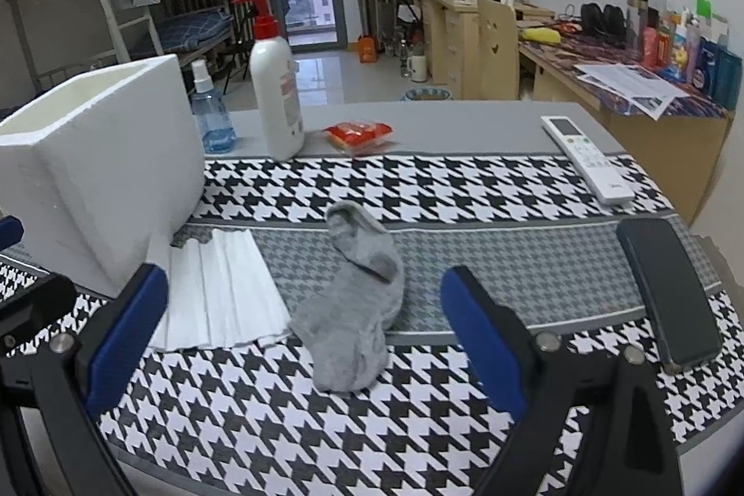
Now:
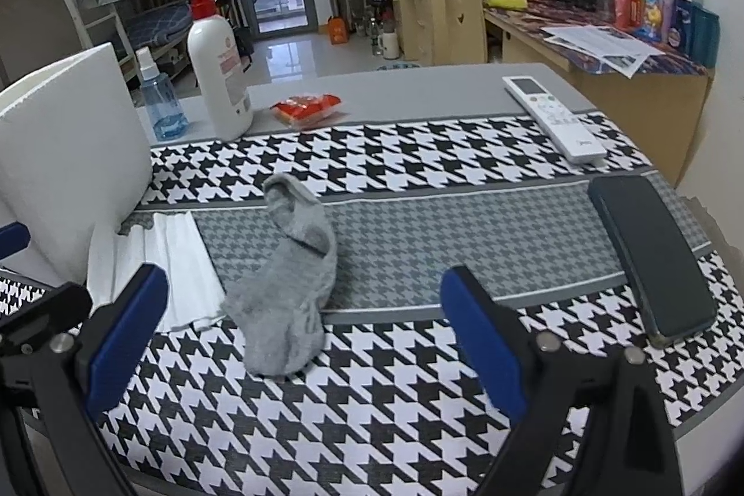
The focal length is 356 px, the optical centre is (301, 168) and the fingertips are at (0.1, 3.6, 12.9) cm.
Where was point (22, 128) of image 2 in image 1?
[87, 135]
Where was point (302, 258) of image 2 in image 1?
[363, 282]
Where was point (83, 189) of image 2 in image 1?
[142, 200]
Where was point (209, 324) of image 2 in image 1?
[274, 342]
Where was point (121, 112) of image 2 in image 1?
[181, 125]
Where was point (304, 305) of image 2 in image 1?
[370, 327]
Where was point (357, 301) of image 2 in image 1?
[415, 324]
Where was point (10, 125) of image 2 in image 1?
[76, 131]
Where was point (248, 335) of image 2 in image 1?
[316, 354]
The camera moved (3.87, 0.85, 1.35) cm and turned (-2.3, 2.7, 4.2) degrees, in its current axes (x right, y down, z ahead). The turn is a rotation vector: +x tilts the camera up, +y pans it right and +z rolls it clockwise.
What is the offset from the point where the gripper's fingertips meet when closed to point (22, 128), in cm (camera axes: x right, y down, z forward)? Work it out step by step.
In image 1: (87, 135)
Lens distortion: too large to triangulate
Depth by eye: about 19.8 cm
Right of the camera: about -20.3 cm
Down from the camera: about -2.9 cm
Offset = (right, down, depth) - fingertips = (-20.3, -2.9, 19.8) - (0.1, 3.6, 12.9) = (-20.4, -6.5, 6.9) cm
Between the fingers? no
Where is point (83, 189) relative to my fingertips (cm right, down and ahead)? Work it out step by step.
In image 1: (142, 200)
Lens distortion: too large to triangulate
Depth by eye: about 26.2 cm
Right of the camera: about -18.6 cm
Down from the camera: about 1.8 cm
Offset = (right, down, depth) - fingertips = (-18.6, 1.8, 26.2) - (0.1, 3.6, 12.9) = (-18.7, -1.8, 13.3) cm
Between the fingers? no
